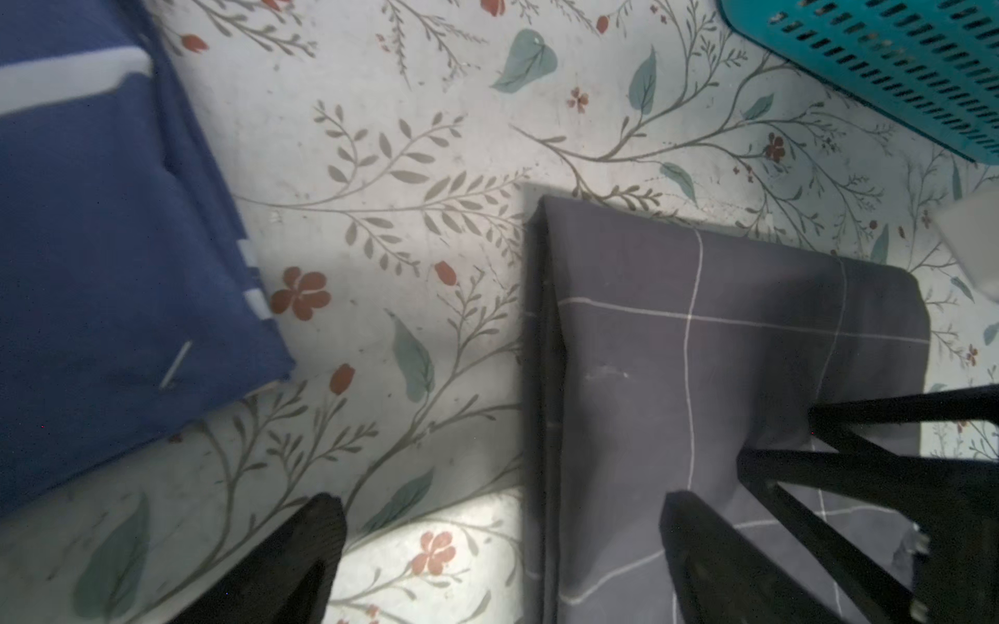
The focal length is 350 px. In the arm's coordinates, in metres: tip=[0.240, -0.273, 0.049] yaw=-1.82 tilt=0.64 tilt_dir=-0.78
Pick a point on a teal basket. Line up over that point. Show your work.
Teal basket: at (907, 55)
Going straight down, the gripper lands at: (463, 462)
Offset right in the picture ≈ 0.217 m
Offset up in the picture ≈ 0.173 m
Picture right, in the arm's axes = (cos(yaw), sin(yaw)) = (cos(-1.82), sin(-1.82)) = (-0.247, -0.969)
Picture up, in the arm's axes = (-sin(yaw), cos(yaw)) = (0.969, -0.247)
Move = offset right × picture right + offset up × picture up = 0.217 × (-0.247, -0.969) + 0.173 × (0.969, -0.247) = (0.114, -0.253) m
Goal = tip + move = (0.240, -0.273) + (0.114, -0.253) = (0.354, -0.526) m
Length of the move = √(0.114² + (-0.253)²) = 0.277 m
Lined up before moving (within 0.02 m)? 0.277 ≥ 0.02, so no
